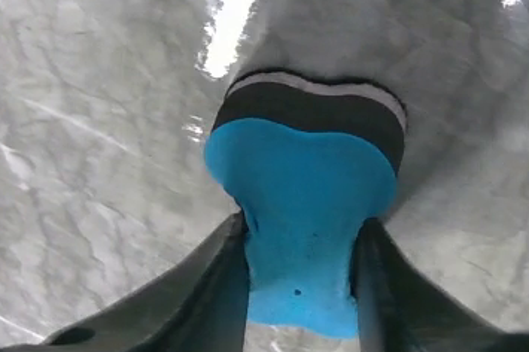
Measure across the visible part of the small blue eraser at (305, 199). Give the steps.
Real size ≈ 3.4 cm
Edge pixels: (220, 184), (381, 214)
Size in pixels = √((381 - 220)² + (214 - 184)²) = 164 px
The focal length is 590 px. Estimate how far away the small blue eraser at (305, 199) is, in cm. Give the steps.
Depth = focal length · real size / size in pixels = 590 · 3.4 / 164 = 12.2 cm
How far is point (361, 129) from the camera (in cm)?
11.3
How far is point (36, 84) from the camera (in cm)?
13.5
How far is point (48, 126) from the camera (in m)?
0.14
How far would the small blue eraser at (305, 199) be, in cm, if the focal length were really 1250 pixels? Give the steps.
Depth = focal length · real size / size in pixels = 1250 · 3.4 / 164 = 25.9 cm
